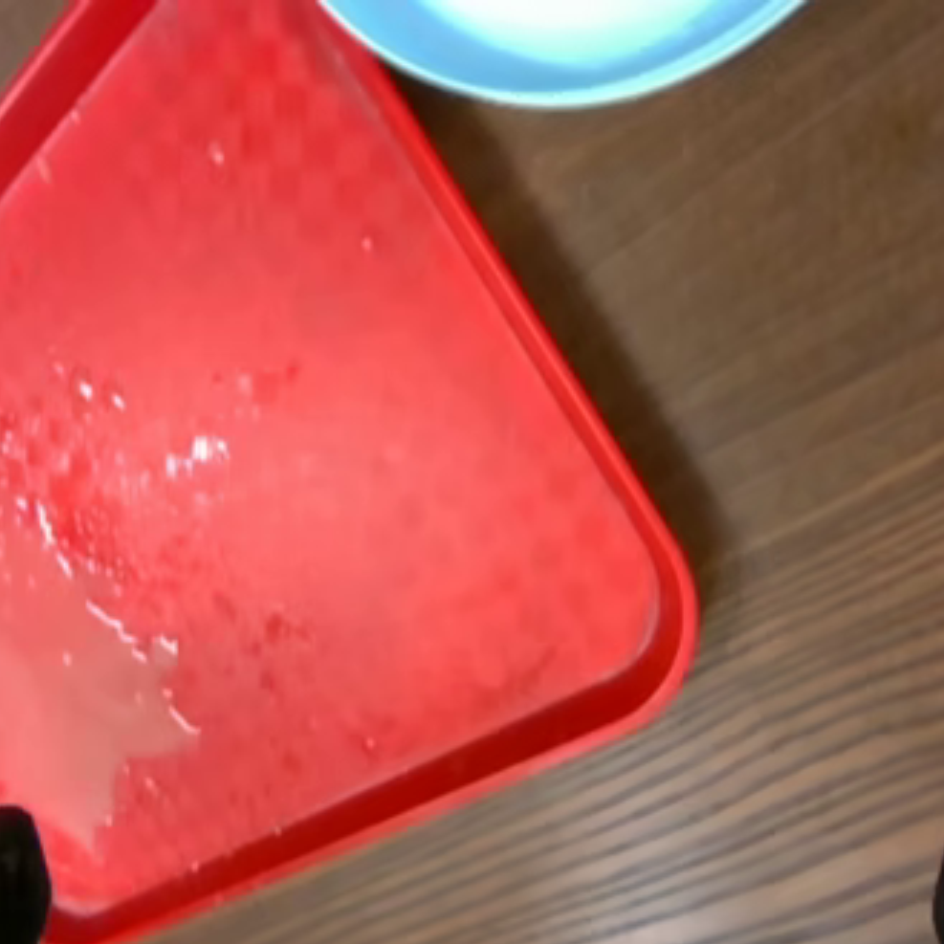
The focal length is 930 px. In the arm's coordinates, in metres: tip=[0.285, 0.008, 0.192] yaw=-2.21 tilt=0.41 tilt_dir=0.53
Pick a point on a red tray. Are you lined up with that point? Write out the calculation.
Red tray: at (216, 535)
Spot straight below the gripper: (748, 462)
Error right in the image: about -0.196 m
Error up in the image: about -0.047 m
Image right, in the arm's axes = (cos(yaw), sin(yaw)) = (cos(-2.21), sin(-2.21)) = (-0.597, -0.803)
Image up, in the arm's axes = (-sin(yaw), cos(yaw)) = (0.803, -0.597)
Move = error right * image right + error up * image up = -0.196 * (-0.597, -0.803) + (-0.047) * (0.803, -0.597) = (0.079, 0.185) m
Target = tip + move = (0.285, 0.008) + (0.079, 0.185) = (0.364, 0.193) m
Distance to move = sqrt(0.079^2 + 0.185^2) = 0.201 m
Lined up (within 0.02 m)? 0.201 >= 0.02, so no
